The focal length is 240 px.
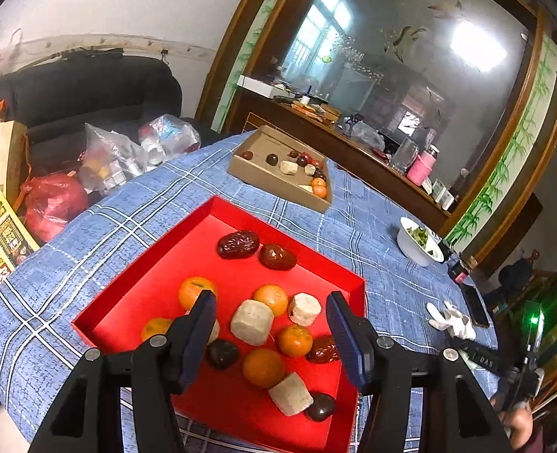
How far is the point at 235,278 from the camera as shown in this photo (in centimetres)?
24.8

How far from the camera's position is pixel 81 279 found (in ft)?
0.495

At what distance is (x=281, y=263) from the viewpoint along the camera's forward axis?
275 millimetres

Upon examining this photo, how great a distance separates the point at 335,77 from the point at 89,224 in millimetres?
1175

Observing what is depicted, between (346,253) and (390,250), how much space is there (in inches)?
5.28

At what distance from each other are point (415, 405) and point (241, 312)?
0.254 metres

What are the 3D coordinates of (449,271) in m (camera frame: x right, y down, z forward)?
(0.500, 0.127, 0.546)

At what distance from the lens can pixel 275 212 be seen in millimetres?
378

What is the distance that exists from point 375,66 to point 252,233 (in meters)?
1.071

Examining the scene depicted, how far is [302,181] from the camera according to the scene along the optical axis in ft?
1.710

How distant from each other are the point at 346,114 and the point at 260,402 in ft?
3.845

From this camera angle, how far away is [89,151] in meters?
0.601

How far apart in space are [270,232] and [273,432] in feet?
0.741

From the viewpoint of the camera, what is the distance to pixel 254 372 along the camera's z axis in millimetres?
157

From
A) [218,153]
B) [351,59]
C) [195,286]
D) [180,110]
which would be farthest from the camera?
[180,110]

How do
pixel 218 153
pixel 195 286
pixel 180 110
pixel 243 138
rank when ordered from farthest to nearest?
pixel 180 110, pixel 243 138, pixel 218 153, pixel 195 286

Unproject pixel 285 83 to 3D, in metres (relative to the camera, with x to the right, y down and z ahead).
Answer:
(0.043, -0.781, 1.117)

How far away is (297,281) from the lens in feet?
0.935

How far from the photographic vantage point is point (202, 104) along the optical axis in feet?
3.996

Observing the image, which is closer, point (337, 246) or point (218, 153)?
point (337, 246)

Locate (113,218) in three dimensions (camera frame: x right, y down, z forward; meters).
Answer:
(-0.184, -0.010, 0.216)

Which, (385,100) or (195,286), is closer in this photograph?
(195,286)

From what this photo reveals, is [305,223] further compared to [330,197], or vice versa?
[330,197]
